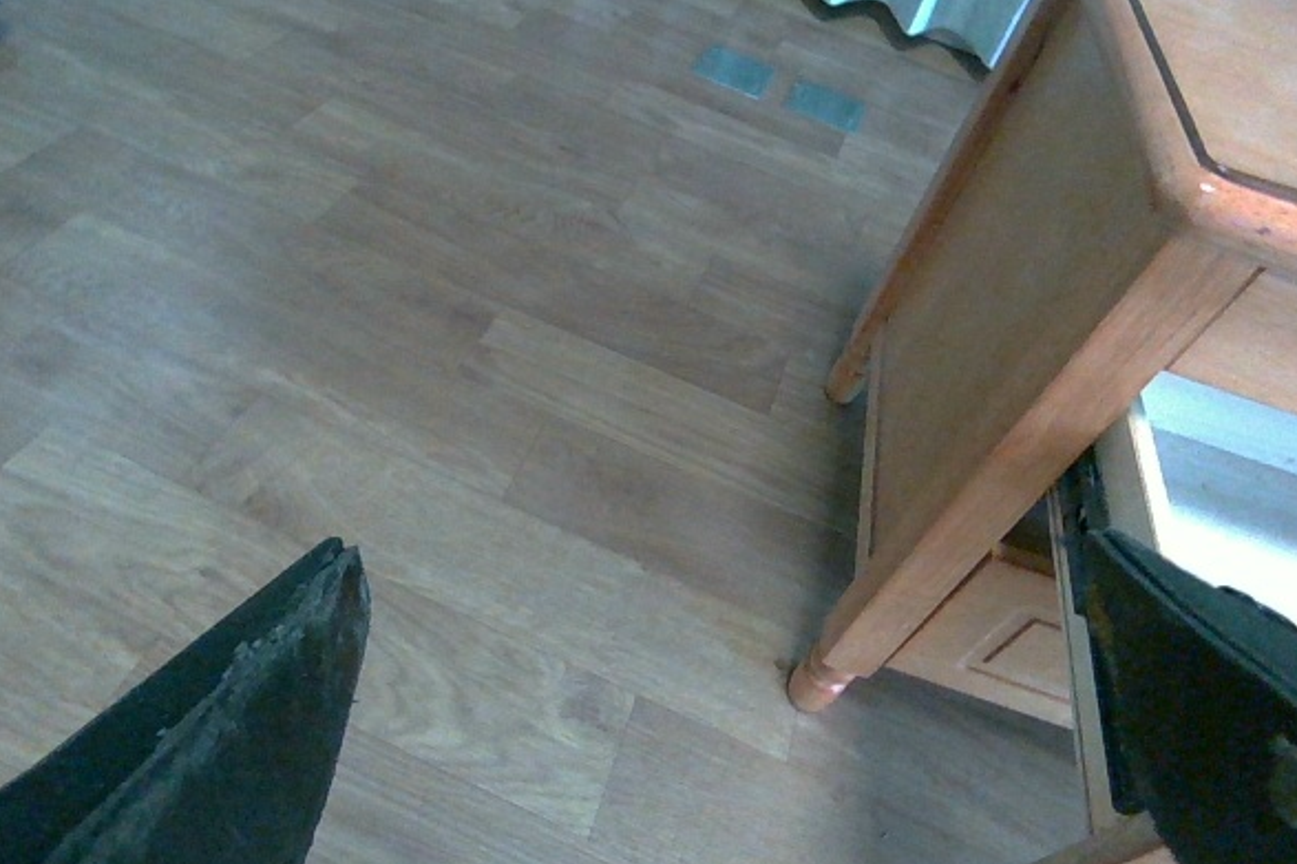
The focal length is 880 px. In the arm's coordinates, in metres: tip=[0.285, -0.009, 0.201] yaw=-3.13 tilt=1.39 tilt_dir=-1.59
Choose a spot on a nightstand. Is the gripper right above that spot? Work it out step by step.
Nightstand: at (1074, 297)
Where the gripper would land: below the image
Error right in the image ≈ 0.224 m
Error up in the image ≈ 0.277 m
Image right, in the arm's axes = (cos(yaw), sin(yaw)) = (cos(-3.13), sin(-3.13)) = (-1.000, -0.012)
Image up, in the arm's axes = (-sin(yaw), cos(yaw)) = (0.012, -1.000)
Move = error right × image right + error up × image up = 0.224 × (-1.000, -0.012) + 0.277 × (0.012, -1.000) = (-0.221, -0.280) m
Goal = tip + move = (0.285, -0.009) + (-0.221, -0.280) = (0.064, -0.289) m
Length of the move = √((-0.221)² + (-0.280)²) = 0.357 m
Lined up (within 0.02 m)? 0.357 ≥ 0.02, so no
